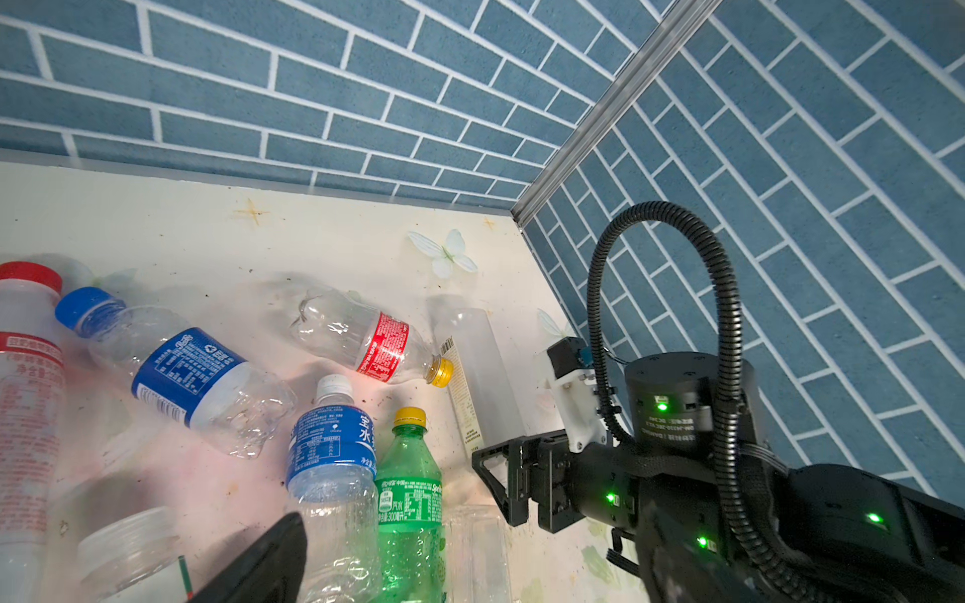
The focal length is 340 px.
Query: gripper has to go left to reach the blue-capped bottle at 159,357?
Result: yes
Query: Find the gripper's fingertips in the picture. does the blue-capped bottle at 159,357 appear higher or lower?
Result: higher
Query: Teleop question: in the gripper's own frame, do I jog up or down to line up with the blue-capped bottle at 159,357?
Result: down
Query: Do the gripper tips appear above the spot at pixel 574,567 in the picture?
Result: yes
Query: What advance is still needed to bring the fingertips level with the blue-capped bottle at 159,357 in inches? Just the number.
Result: 5.3
